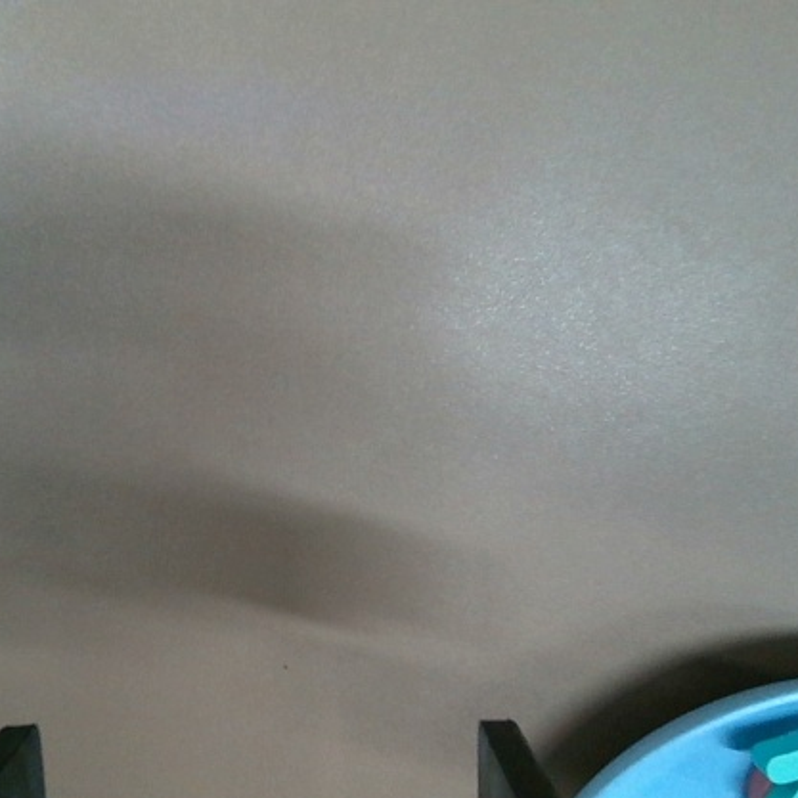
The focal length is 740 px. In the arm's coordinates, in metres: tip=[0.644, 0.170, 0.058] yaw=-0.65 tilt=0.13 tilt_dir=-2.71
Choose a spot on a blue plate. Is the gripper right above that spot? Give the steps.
Blue plate: pixel (689, 785)
Spot straight below the gripper: (284, 616)
Error right in the image ≈ 0.122 m
Error up in the image ≈ -0.051 m
Image right, in the arm's axes = (cos(yaw), sin(yaw)) = (cos(-0.65), sin(-0.65)) = (0.796, -0.605)
Image up, in the arm's axes = (-sin(yaw), cos(yaw)) = (0.605, 0.796)
Move = error right * image right + error up * image up = 0.122 * (0.796, -0.605) + (-0.051) * (0.605, 0.796) = (0.066, -0.114) m
Target = tip + move = (0.644, 0.170) + (0.066, -0.114) = (0.710, 0.056) m
Length of the move = sqrt(0.066^2 + (-0.114)^2) = 0.132 m
Lined up (within 0.02 m)? 0.132 >= 0.02, so no
